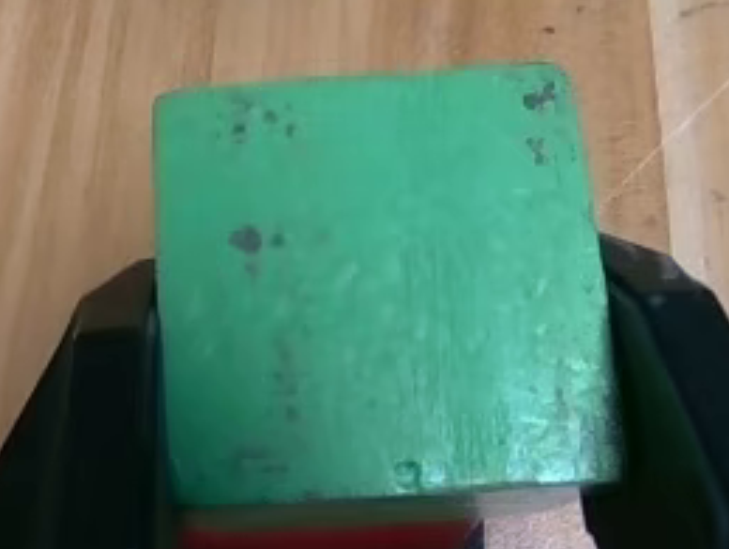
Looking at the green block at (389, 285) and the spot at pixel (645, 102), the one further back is the spot at pixel (645, 102).
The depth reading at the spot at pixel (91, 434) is 90 millimeters.
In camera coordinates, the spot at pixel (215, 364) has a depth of 99 millimeters.
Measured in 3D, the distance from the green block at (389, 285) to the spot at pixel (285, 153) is 16 millimeters.
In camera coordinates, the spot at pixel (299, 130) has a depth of 105 millimeters.
